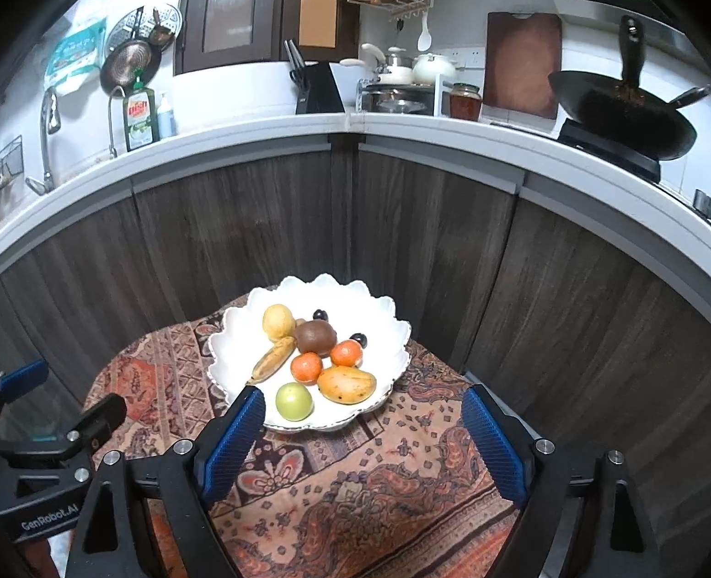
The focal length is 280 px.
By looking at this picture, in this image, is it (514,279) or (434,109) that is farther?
(434,109)

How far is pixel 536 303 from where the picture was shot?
0.308 m

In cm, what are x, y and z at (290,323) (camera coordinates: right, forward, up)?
(-10.1, 42.8, -5.3)

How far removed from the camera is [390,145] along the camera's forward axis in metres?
0.446

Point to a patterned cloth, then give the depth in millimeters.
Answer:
[359,488], 262 millimeters

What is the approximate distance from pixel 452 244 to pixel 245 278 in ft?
1.400

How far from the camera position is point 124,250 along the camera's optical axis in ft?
1.298

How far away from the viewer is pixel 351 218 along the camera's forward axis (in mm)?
642

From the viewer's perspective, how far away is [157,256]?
17.54 inches

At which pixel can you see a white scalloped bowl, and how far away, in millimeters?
[386,315], 433 millimeters

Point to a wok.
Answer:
[620,118]

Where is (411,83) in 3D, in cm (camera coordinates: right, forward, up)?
(19.7, 82.7, 76.3)

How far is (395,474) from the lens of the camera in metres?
0.275

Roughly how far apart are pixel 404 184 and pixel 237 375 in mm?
399

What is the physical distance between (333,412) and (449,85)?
3.129 ft

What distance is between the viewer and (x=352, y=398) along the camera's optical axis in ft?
1.096

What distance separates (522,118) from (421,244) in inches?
25.57

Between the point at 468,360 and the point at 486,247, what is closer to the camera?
the point at 486,247

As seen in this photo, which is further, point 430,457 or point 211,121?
point 211,121

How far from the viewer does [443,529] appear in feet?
0.694
